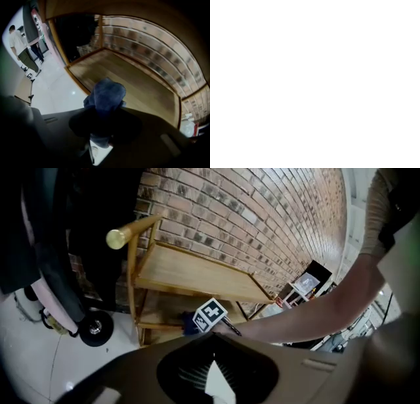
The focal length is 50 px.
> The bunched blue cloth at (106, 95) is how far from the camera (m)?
The bunched blue cloth at (106, 95) sits about 0.087 m away.
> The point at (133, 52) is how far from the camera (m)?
The point at (133, 52) sits about 0.258 m away.
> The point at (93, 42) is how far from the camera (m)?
The point at (93, 42) sits about 0.380 m away.
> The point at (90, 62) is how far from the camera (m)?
The point at (90, 62) sits about 0.210 m away.
